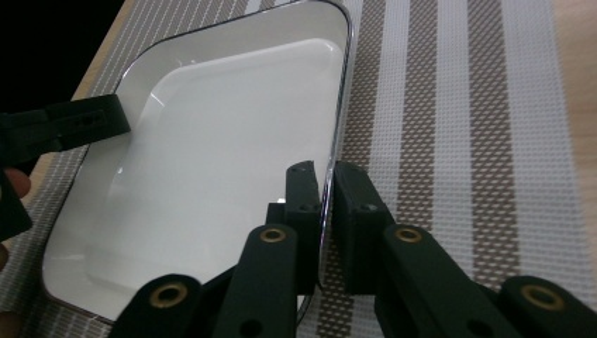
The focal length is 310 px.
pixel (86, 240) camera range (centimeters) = 16.8
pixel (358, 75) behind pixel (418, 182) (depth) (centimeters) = 3.0
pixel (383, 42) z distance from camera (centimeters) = 13.4
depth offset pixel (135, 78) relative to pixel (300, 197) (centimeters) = 11.4
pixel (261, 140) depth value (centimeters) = 14.3
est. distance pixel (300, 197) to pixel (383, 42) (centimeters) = 9.1
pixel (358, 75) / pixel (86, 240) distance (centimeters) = 16.7
